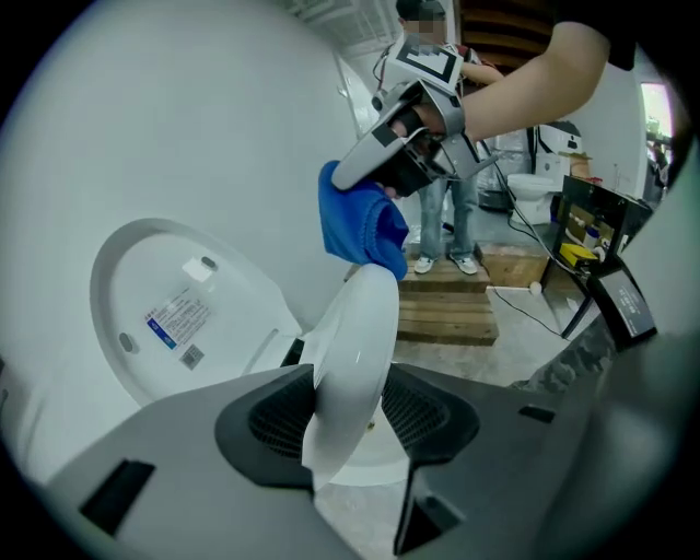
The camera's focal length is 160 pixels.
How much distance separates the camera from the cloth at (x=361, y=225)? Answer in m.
0.15 meters
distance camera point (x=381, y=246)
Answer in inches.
7 inches
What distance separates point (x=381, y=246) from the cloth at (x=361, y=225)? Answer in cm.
3 centimeters
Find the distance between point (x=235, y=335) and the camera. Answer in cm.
39 centimeters
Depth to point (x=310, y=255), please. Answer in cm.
88 centimeters
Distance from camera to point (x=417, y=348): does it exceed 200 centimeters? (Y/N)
N
